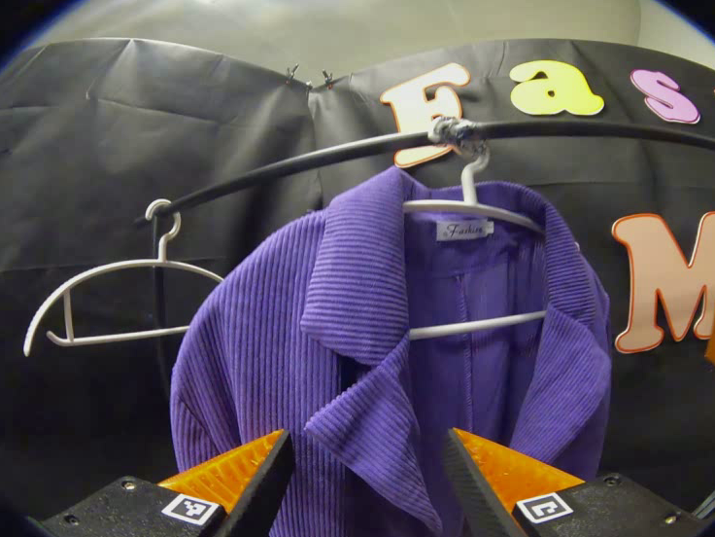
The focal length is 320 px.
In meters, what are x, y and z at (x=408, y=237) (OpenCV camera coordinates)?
(0.033, -0.023, 0.196)

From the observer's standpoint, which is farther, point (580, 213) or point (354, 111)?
point (354, 111)

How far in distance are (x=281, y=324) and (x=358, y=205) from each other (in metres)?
0.08

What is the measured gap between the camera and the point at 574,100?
473 millimetres

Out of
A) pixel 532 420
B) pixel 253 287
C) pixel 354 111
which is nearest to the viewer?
pixel 253 287

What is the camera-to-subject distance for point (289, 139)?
0.81 metres

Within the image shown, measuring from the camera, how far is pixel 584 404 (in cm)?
13.8

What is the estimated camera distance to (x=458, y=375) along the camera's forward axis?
7.71 inches

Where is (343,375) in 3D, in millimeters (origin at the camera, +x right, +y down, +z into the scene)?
(-7, 54, 131)

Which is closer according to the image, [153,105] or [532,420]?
[532,420]

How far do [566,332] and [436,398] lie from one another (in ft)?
0.34

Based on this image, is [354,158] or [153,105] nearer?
[354,158]

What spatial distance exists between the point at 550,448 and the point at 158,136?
0.76 m

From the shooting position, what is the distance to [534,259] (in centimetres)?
20.4

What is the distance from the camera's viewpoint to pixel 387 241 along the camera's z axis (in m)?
0.15

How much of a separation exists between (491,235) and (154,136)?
24.71 inches

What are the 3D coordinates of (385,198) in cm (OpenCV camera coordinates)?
(1.5, -4.3, 16.5)

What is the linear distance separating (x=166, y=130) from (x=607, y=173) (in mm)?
881

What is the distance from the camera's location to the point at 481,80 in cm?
60.4

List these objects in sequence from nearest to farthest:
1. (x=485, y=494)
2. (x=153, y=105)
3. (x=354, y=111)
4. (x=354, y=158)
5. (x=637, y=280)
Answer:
1. (x=485, y=494)
2. (x=354, y=158)
3. (x=637, y=280)
4. (x=153, y=105)
5. (x=354, y=111)

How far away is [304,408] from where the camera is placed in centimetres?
12.5

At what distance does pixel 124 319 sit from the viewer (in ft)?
1.27

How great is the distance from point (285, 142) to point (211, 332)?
80.3 centimetres
